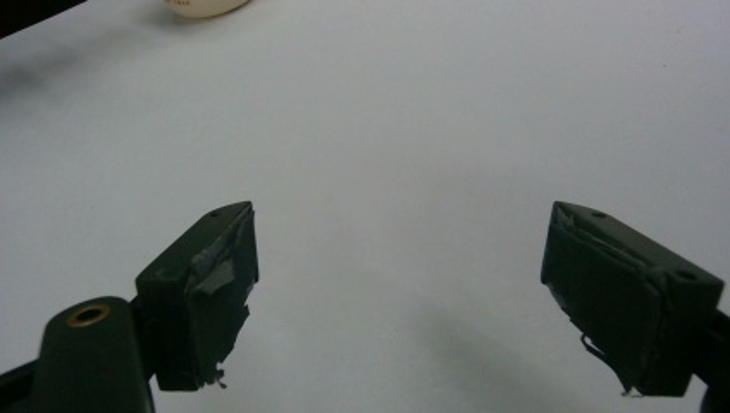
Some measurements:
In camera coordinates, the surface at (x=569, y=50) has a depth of 236 millimetres.
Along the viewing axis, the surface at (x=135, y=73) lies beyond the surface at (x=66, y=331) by 265 millimetres.
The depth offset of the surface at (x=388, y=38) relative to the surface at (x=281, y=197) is 85 millimetres.
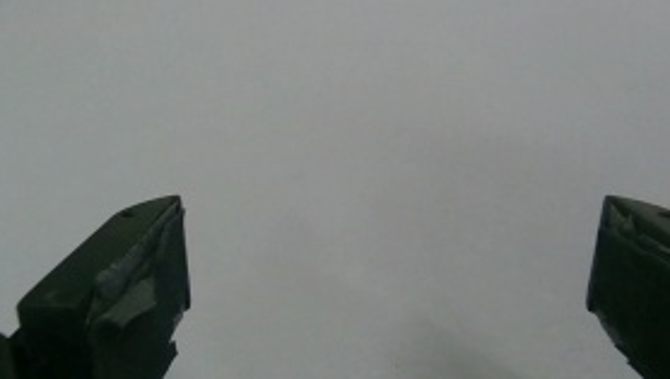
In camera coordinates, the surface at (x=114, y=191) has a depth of 198 millimetres.
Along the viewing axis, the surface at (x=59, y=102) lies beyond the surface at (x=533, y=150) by 61 millimetres.
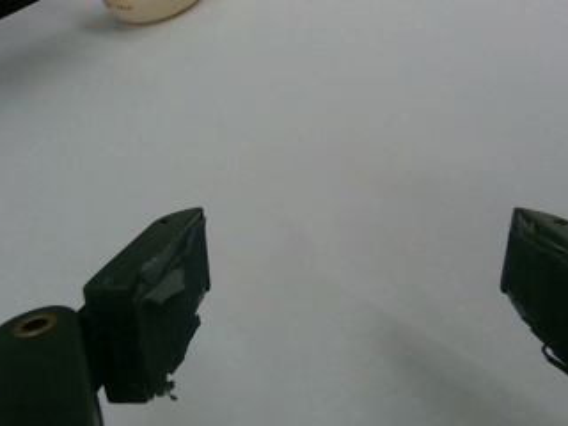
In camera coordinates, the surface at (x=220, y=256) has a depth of 185 millimetres.
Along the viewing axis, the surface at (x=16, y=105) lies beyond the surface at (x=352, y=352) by 194 millimetres.
